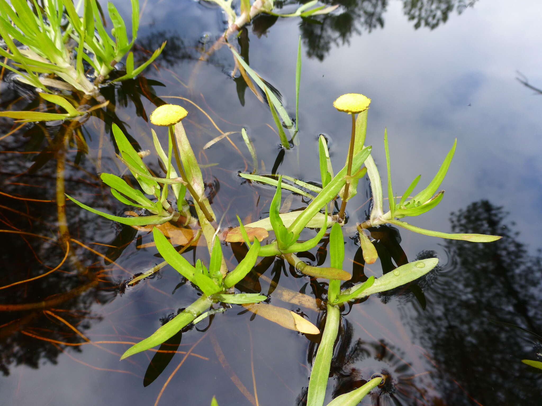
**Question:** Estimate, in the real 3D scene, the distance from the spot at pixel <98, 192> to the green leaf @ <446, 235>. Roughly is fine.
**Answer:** 11 cm

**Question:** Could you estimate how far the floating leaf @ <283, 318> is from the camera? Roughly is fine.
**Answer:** 10 cm

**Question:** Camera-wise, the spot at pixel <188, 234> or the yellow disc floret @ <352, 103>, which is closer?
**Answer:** the yellow disc floret @ <352, 103>

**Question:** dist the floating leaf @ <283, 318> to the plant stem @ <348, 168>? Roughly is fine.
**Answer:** 4 cm

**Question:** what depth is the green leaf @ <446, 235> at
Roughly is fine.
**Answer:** 11 cm

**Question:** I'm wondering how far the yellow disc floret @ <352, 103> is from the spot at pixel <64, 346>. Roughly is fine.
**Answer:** 10 cm

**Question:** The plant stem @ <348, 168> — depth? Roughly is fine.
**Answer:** 10 cm

